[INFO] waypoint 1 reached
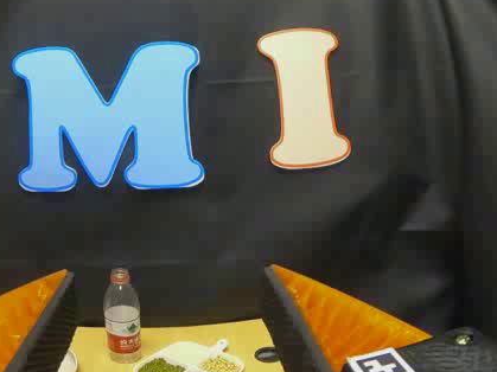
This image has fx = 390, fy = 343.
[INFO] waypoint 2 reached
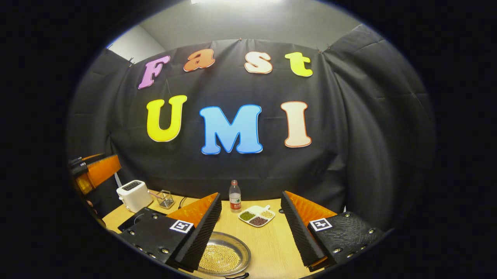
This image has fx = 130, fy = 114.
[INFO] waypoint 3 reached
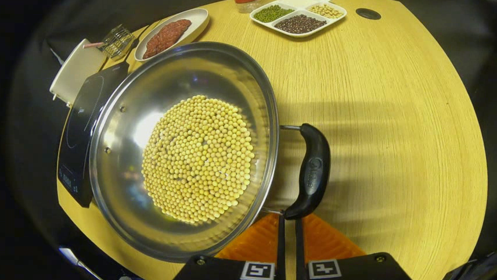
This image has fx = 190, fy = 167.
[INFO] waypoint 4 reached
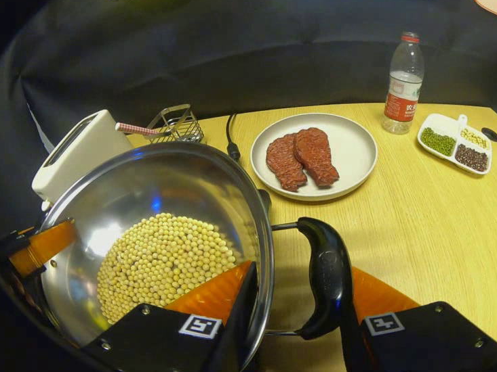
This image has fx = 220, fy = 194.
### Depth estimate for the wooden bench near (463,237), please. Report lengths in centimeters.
17.6 centimetres

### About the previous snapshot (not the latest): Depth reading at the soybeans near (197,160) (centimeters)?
22.0 centimetres

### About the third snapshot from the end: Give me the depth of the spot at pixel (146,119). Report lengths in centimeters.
59.6 centimetres

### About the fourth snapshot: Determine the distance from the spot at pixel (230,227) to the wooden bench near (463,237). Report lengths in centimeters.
30.4 centimetres

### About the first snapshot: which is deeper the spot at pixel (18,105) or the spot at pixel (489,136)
the spot at pixel (489,136)

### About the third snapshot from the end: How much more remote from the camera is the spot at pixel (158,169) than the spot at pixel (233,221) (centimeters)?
14.2 centimetres

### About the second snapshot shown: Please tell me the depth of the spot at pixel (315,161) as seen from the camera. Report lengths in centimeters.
68.1 centimetres

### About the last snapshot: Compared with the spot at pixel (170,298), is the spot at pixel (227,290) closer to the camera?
yes

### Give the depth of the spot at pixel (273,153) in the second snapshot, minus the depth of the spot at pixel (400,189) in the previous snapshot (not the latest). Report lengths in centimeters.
53.7 centimetres

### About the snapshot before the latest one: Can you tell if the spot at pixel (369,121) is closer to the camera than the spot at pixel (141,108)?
yes

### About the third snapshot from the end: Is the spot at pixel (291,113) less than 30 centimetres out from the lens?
no

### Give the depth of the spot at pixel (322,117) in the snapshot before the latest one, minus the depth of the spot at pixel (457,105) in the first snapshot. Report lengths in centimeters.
-53.9 centimetres

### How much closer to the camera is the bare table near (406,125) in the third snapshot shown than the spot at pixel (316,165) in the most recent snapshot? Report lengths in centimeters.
14.4 centimetres

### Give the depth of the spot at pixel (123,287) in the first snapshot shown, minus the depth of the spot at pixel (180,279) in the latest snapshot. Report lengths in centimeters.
41.1 centimetres

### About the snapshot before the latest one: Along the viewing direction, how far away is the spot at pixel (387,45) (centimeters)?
20.4 centimetres

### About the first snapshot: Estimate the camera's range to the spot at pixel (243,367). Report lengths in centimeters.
60.5 centimetres

